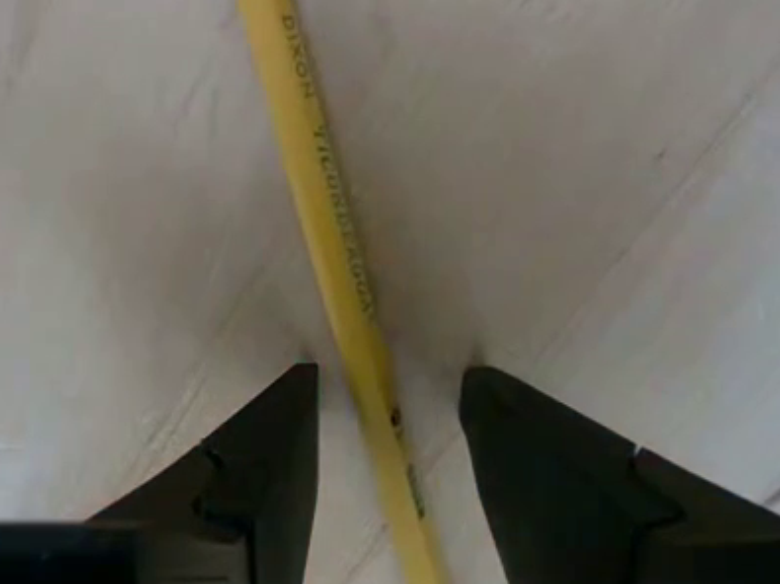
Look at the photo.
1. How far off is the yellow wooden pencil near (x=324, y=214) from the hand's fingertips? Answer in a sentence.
The Euclidean distance from the gripper fingertips to the yellow wooden pencil near (x=324, y=214) is 3.5 centimetres.
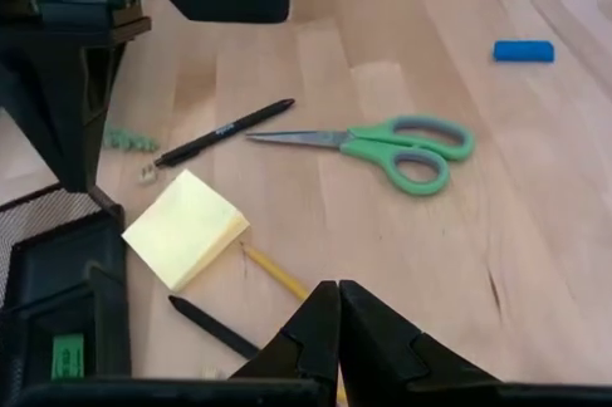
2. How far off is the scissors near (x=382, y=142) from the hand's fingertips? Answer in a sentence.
The Euclidean distance from the gripper fingertips to the scissors near (x=382, y=142) is 24.6 centimetres.
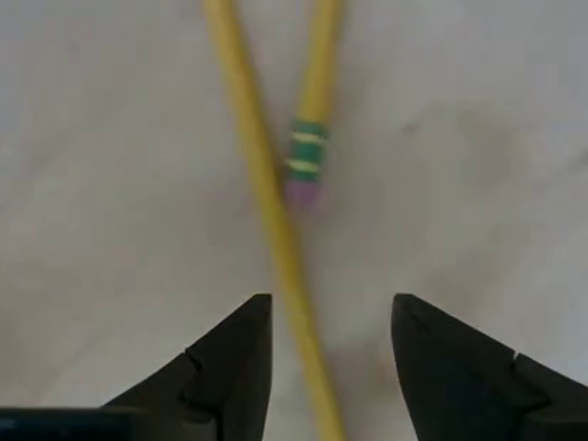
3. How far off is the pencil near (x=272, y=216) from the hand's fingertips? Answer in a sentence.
The Euclidean distance from the gripper fingertips to the pencil near (x=272, y=216) is 2.8 centimetres.
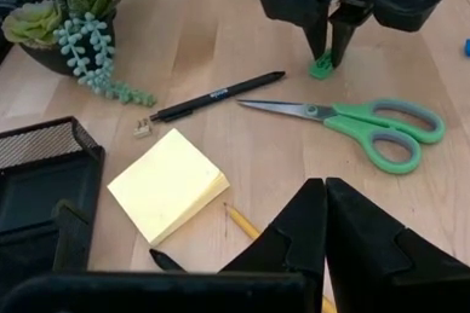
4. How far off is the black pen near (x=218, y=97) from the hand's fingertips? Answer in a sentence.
The Euclidean distance from the gripper fingertips to the black pen near (x=218, y=97) is 30.7 centimetres.
